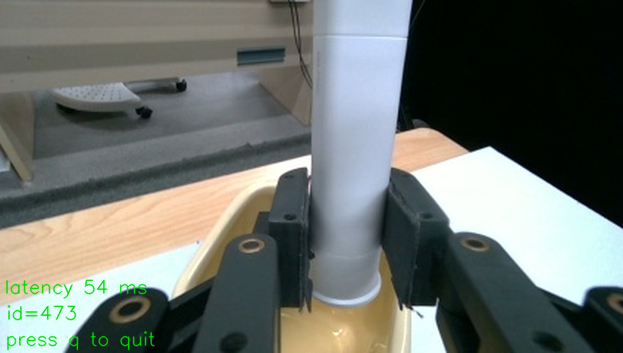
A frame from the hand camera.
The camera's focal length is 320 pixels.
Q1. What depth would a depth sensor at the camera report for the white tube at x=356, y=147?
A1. 0.08 m

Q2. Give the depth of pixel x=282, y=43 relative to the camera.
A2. 1.32 m

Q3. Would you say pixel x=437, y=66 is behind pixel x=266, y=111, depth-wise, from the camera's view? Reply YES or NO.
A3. NO

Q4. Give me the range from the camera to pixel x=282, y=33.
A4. 1.29 m

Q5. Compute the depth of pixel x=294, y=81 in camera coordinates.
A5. 1.63 m

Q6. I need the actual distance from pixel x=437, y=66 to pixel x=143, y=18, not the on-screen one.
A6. 1.12 m

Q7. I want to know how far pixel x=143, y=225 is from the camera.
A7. 0.29 m

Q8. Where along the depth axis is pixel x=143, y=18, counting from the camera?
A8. 1.03 m

